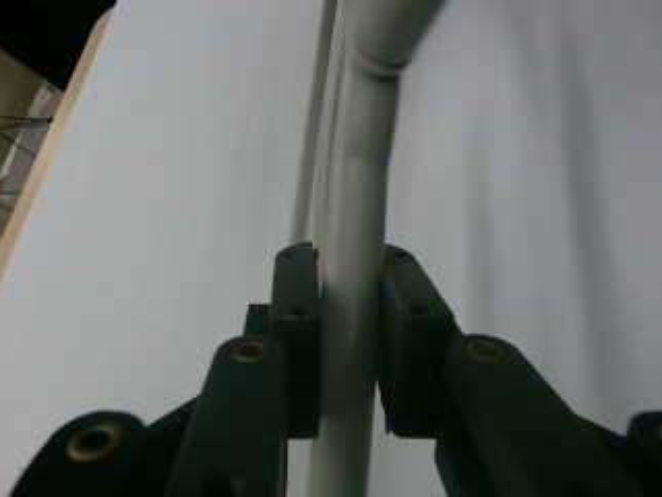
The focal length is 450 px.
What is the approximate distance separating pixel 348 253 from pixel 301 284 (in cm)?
1.2

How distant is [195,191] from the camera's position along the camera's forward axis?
0.291 metres

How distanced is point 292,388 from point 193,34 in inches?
15.24

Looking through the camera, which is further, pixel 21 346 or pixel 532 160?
pixel 21 346

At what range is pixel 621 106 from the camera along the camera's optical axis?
0.178m

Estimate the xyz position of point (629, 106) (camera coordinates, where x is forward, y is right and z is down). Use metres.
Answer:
(0.176, 0.113, -0.054)

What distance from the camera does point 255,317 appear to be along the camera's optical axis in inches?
3.44

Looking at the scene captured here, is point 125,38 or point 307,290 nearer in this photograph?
point 307,290

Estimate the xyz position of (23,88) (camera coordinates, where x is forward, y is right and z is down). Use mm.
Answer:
(1494, -1081, -565)

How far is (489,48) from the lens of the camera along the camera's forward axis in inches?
8.64

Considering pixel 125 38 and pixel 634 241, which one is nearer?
pixel 634 241

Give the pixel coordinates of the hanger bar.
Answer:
(352, 288)

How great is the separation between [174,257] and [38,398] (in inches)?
5.42

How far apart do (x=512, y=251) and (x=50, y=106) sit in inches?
73.22

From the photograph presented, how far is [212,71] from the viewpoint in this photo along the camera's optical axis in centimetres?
34.1

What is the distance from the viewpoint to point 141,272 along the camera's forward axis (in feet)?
0.935

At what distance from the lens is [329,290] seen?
9.2cm

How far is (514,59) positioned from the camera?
210mm
